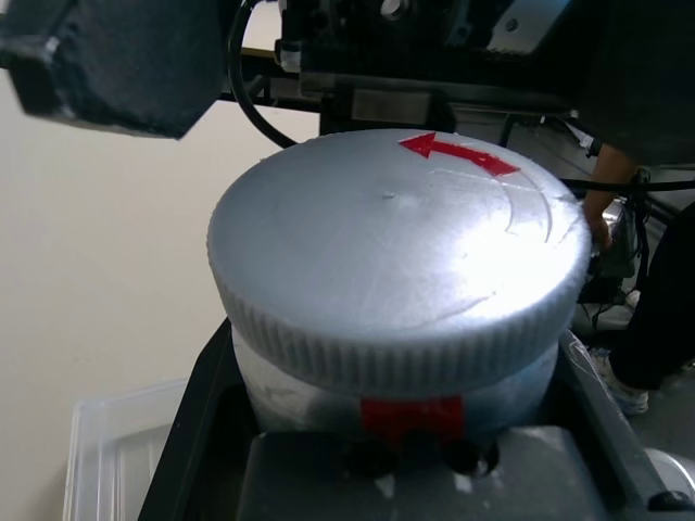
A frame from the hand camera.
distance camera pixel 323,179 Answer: 8.2cm
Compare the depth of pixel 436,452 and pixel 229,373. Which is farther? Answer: pixel 229,373
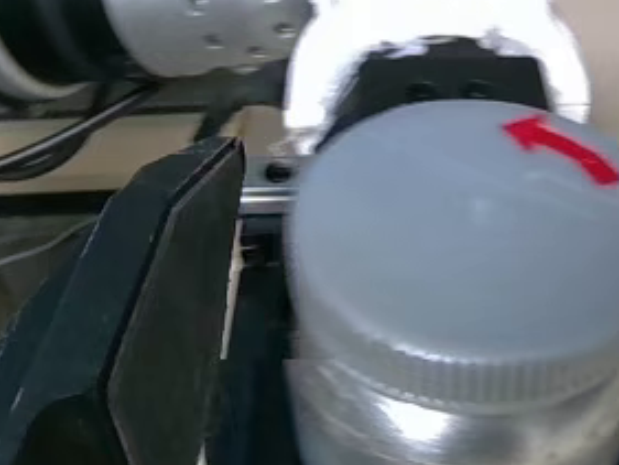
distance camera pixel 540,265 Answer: 11.1cm
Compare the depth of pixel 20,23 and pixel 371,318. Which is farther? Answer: pixel 20,23
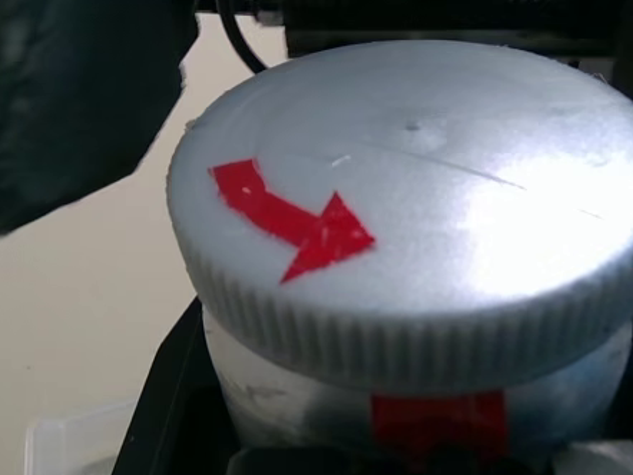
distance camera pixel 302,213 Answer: 6.3cm
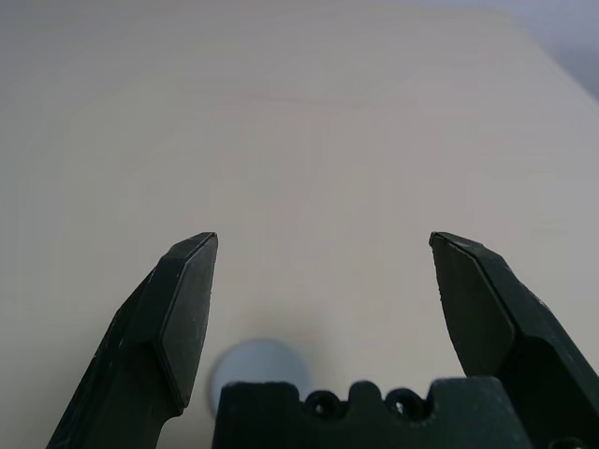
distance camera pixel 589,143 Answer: 36.0cm
